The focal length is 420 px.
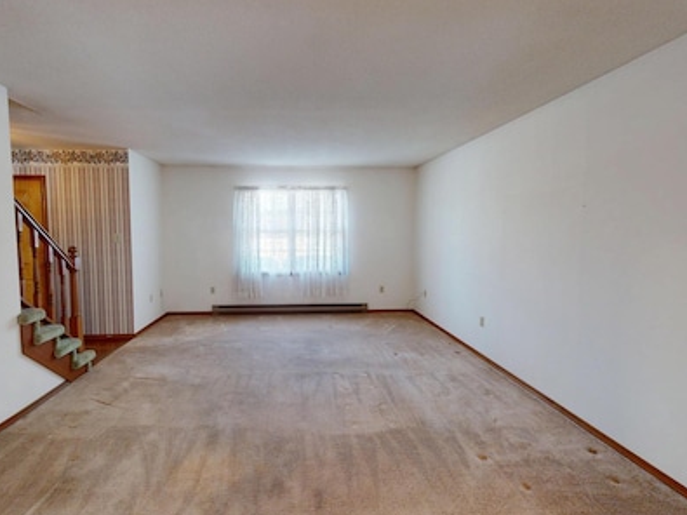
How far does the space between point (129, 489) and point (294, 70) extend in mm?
2450

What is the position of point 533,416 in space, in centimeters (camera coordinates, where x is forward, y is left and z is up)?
(309, -131, -111)

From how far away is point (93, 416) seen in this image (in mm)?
2868

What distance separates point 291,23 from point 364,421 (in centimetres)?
246

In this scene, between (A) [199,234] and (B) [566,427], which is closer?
(B) [566,427]

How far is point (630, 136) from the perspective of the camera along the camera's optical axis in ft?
8.35

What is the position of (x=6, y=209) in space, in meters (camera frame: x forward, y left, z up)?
(2.74, 2.34, 0.33)

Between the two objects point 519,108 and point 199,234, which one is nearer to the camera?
point 519,108

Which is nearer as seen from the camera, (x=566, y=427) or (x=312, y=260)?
(x=566, y=427)

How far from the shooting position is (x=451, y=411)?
3.15 metres

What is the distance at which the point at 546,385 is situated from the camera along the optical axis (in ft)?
11.0

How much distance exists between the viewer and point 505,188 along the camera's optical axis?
3943 mm

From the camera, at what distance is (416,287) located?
21.7 ft

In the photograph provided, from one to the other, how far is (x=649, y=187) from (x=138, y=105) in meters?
3.32

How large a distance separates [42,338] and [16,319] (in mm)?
261

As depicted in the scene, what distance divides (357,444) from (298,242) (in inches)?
160

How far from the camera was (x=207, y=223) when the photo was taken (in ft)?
20.3

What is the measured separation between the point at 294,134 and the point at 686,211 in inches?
117

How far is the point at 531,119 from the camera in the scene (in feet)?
11.5

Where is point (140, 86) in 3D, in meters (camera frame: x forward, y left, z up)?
(2.63, 1.33, 1.11)

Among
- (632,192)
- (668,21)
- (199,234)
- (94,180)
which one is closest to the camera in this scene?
(668,21)

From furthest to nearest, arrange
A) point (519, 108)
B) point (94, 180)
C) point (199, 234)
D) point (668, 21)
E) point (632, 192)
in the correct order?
point (199, 234) > point (94, 180) > point (519, 108) > point (632, 192) > point (668, 21)

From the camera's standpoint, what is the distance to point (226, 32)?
1969mm
